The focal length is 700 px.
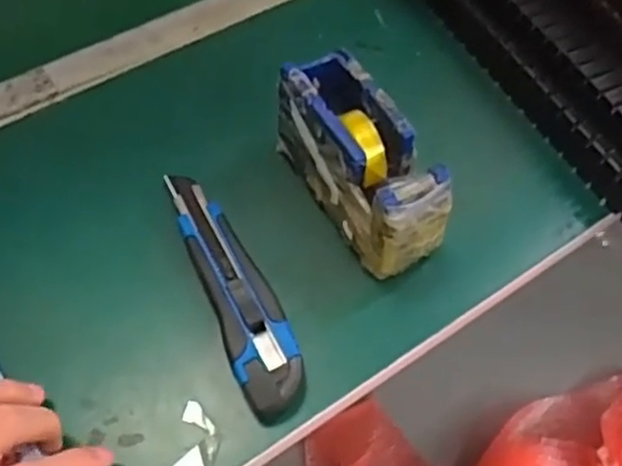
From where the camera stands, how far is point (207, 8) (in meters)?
0.572

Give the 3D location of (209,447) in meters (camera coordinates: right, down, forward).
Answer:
(-0.056, 0.119, 0.389)

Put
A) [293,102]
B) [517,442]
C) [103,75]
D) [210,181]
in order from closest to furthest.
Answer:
[293,102]
[210,181]
[103,75]
[517,442]

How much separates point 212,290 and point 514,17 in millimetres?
320

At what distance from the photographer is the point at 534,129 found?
512 mm

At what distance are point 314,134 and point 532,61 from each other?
21.5 cm

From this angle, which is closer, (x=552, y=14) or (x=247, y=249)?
(x=247, y=249)

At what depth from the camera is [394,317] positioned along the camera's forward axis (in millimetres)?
443

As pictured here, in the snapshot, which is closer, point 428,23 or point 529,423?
point 428,23

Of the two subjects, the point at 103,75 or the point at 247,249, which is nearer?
the point at 247,249

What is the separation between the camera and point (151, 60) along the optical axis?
54.6 centimetres

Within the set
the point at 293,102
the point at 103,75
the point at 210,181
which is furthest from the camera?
the point at 103,75

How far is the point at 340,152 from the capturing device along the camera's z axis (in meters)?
0.410

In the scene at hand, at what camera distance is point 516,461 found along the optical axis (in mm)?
1054

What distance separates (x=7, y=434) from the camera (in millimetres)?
338

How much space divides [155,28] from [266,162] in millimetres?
162

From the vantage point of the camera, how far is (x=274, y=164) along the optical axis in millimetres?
491

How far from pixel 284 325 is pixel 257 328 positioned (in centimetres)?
1.6

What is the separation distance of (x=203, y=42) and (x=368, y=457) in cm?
74.2

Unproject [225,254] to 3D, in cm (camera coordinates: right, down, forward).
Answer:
(-5.3, 1.4, 44.1)

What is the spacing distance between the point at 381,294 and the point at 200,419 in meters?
0.134

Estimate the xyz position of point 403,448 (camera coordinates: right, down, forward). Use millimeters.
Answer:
(145, 337, 1089)

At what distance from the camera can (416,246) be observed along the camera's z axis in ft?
1.395
